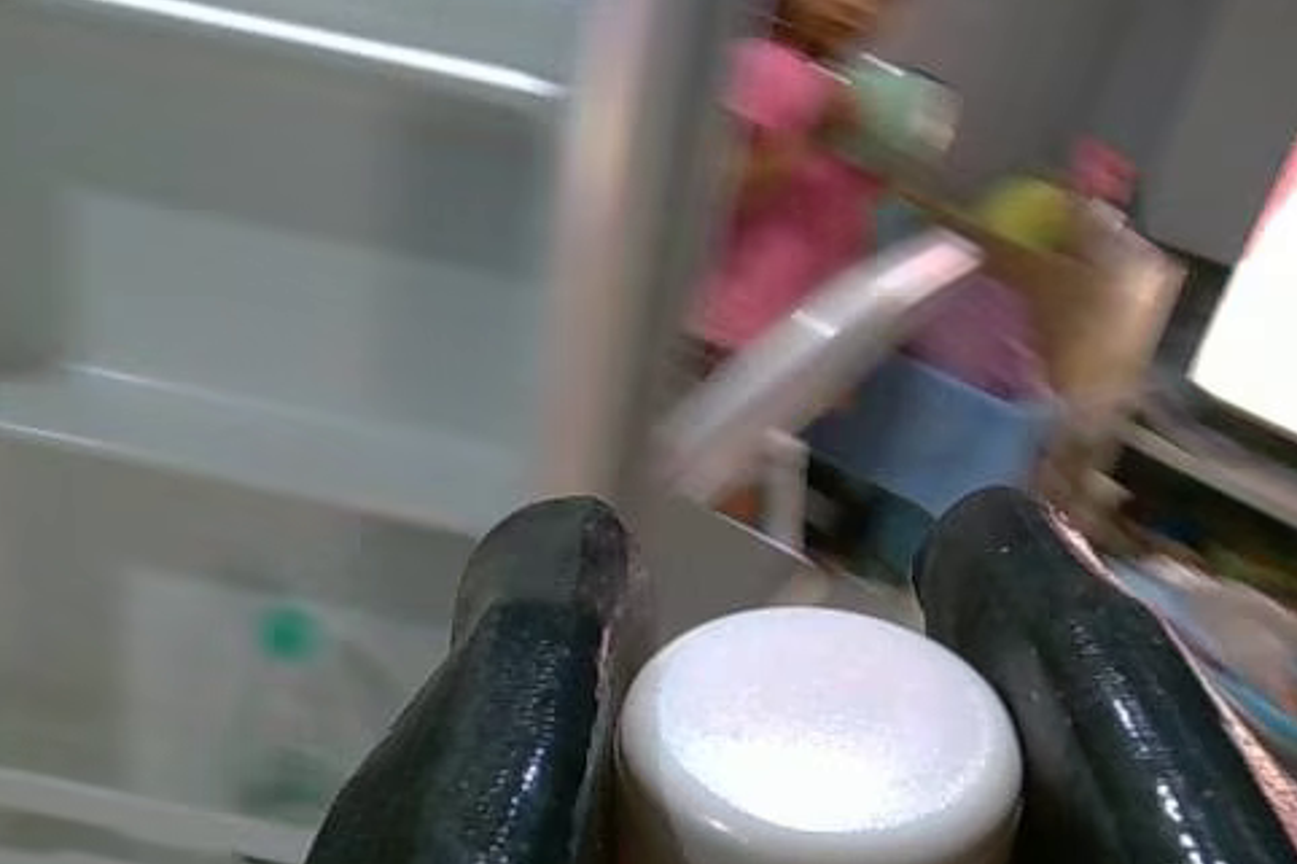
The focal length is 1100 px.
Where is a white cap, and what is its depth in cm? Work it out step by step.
Location: (816, 765)
Opposite edges: (619, 825), (1009, 838)
Apparent span = sqrt((1009 - 619)**2 + (838 - 825)**2) = 390 px
True span ~ 2.5 cm
Distance from the camera = focal length * true span / apparent span = 1100 * 2.5 / 390 = 7.1 cm
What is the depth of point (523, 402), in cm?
56.6
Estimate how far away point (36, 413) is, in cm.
55.7
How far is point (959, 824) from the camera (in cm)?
6.8
